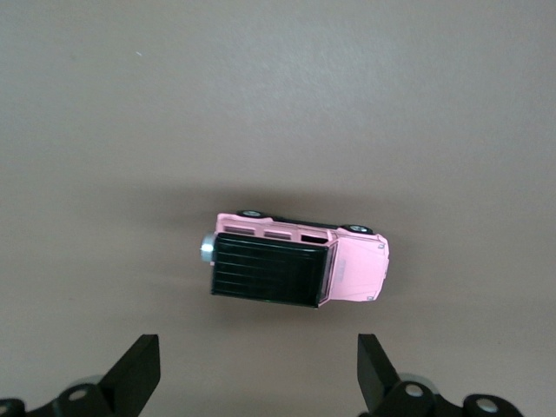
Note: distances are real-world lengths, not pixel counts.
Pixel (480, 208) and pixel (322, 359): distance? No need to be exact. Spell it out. seventeen centimetres
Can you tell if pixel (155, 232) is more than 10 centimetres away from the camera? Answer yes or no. yes
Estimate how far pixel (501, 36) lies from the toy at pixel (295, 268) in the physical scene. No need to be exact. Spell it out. twenty-one centimetres
